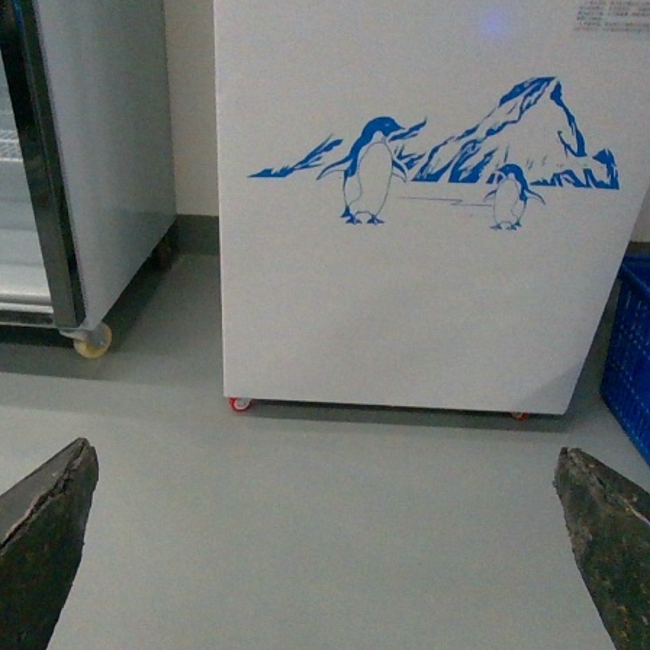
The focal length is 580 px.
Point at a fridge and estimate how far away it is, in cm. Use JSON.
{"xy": [420, 205], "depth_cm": 67.3}
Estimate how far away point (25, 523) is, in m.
0.076
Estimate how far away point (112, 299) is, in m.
0.928
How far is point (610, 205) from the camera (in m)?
0.653
